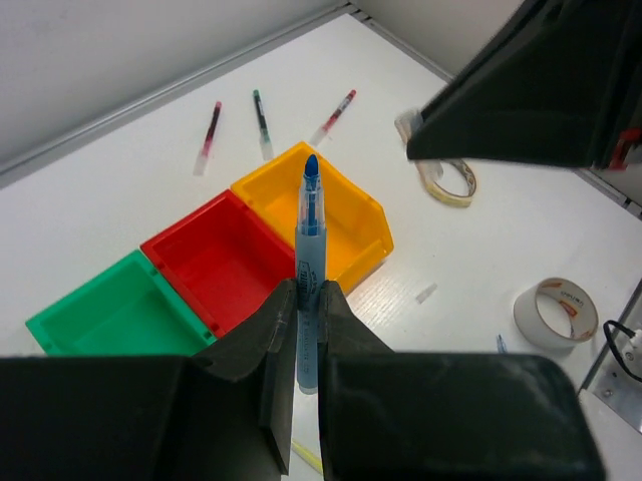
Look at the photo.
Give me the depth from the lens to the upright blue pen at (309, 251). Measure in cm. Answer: About 13.1 centimetres
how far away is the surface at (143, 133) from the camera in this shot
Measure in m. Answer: About 0.577 metres
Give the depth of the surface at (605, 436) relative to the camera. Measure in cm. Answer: About 45.1 centimetres
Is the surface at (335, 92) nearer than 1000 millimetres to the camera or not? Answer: Yes
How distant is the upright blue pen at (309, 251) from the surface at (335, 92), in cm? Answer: About 60.2 centimetres
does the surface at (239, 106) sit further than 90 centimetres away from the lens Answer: No
